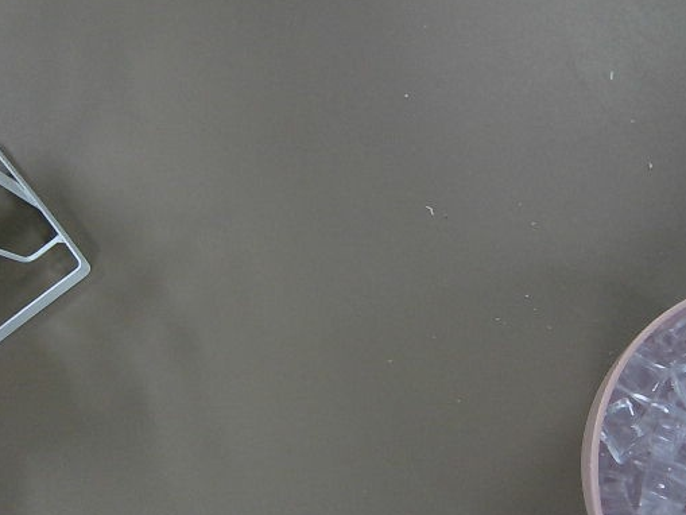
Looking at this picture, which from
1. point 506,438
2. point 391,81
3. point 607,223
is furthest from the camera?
point 391,81

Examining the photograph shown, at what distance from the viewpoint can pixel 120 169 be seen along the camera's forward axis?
43.8 centimetres

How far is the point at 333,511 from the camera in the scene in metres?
0.377

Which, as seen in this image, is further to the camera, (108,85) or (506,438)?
(108,85)

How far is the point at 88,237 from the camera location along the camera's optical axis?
0.427m

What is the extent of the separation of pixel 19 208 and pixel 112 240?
0.068 m

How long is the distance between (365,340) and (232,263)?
0.102 metres

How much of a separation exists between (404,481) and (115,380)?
0.193 metres

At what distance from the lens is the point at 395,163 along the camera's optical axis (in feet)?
1.415

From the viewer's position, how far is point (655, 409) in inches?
12.79

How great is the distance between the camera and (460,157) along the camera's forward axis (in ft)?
1.413

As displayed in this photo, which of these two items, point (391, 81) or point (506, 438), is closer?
point (506, 438)

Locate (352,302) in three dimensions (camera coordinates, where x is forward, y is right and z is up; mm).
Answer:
(409, 6, -30)

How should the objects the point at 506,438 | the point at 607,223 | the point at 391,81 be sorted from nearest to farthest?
the point at 506,438 → the point at 607,223 → the point at 391,81

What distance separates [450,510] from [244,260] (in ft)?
0.668

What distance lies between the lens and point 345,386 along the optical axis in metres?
0.395

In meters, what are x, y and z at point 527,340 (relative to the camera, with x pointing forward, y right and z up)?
(0.398, 0.118, -0.053)

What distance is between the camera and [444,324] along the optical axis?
40.3 centimetres

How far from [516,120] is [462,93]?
0.139 feet

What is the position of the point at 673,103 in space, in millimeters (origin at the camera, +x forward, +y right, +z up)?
(434, 232, 108)

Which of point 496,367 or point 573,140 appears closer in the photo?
point 496,367

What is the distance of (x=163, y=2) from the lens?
470 millimetres

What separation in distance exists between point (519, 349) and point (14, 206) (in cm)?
34.9
